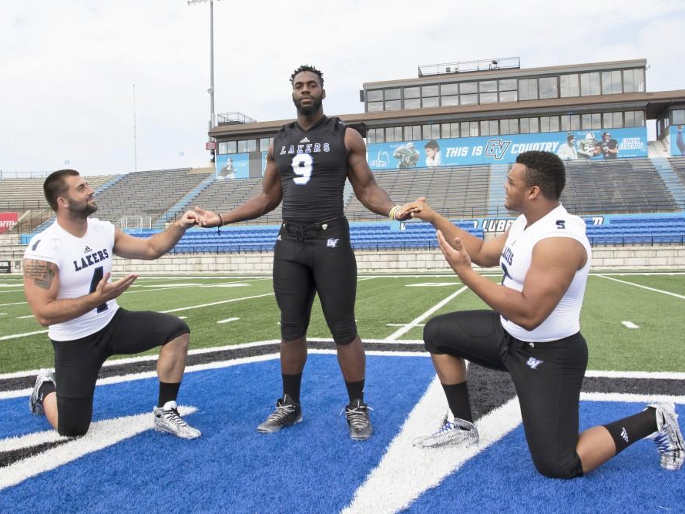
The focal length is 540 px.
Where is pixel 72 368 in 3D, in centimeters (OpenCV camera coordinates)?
(-169, 70, 336)

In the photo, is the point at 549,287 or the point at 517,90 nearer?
the point at 549,287

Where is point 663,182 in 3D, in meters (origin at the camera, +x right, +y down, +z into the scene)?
(18.31, -4.27, 30.86)

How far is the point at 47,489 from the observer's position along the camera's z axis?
2.47 metres

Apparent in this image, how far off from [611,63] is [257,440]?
37.4m

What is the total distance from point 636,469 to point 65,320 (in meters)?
3.21

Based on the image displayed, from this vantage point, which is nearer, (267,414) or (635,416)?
(635,416)

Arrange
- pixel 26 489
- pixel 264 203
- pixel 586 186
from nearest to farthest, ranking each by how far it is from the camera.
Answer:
pixel 26 489, pixel 264 203, pixel 586 186

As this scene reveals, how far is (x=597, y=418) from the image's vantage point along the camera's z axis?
3324 millimetres

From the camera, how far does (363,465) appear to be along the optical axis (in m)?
2.71

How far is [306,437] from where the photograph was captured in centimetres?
316

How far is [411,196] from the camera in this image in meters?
32.7

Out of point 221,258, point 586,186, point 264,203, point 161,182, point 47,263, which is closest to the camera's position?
point 47,263

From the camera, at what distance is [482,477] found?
2.57 metres

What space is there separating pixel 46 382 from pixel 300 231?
204 cm

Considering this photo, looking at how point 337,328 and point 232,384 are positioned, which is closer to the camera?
point 337,328

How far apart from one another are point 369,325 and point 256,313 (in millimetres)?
2330

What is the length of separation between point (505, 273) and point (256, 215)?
5.87ft

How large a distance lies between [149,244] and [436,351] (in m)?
2.20

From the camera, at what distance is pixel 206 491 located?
2.44m

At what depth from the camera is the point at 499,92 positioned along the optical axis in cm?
3527

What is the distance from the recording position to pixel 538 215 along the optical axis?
2.83 meters

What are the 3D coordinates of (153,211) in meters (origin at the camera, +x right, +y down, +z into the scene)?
(-13.07, -3.15, 37.22)
